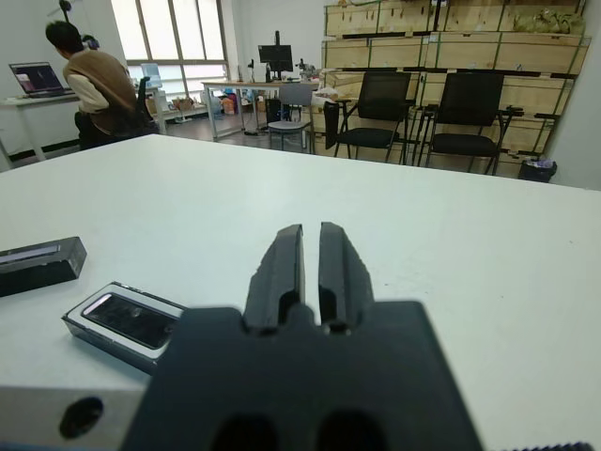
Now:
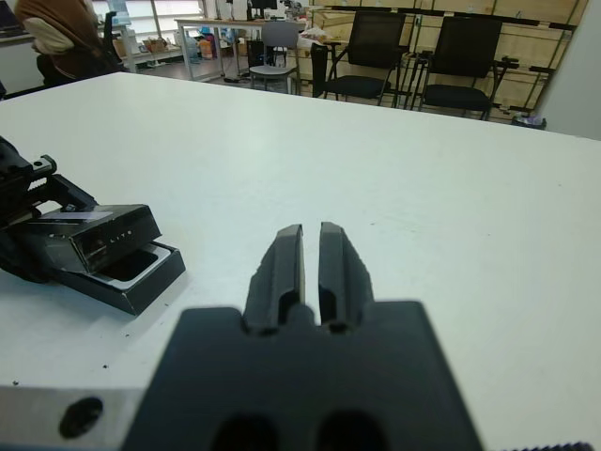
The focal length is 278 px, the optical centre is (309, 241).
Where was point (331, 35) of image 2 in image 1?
[342, 93]
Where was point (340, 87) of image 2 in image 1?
[351, 139]
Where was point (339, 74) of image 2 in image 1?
[350, 127]
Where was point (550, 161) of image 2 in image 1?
[556, 215]
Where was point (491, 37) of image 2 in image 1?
[494, 89]
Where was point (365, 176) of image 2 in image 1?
[372, 234]
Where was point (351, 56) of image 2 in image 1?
[361, 111]
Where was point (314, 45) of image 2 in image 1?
[326, 103]
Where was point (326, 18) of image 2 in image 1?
[337, 78]
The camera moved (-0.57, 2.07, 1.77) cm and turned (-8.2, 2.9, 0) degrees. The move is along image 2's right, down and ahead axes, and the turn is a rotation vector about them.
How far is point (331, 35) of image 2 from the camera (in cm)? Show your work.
Match in image 1: (342, 93)
Lens distortion: small
Without the rotation = (342, 93) rotated by (8.2, -2.9, 0) degrees = (330, 38)
Parallax in y = 38 - 35 = 3 px, too small to triangulate
Estimated depth ~ 250.7 cm
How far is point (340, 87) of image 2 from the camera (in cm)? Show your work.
Match in image 1: (351, 139)
Lens distortion: small
Without the rotation = (351, 139) rotated by (8.2, -2.9, 0) degrees = (339, 92)
Parallax in y = 92 - 87 = 5 px, too small to triangulate
Estimated depth ~ 213.7 cm
